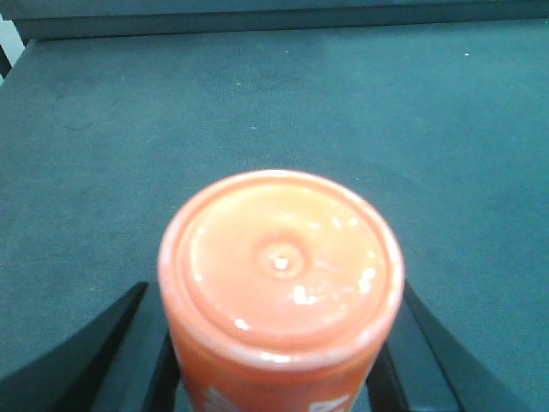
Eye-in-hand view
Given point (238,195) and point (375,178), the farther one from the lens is point (375,178).
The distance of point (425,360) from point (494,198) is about 50.8 centimetres.
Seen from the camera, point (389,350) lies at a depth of 11.4 centimetres.
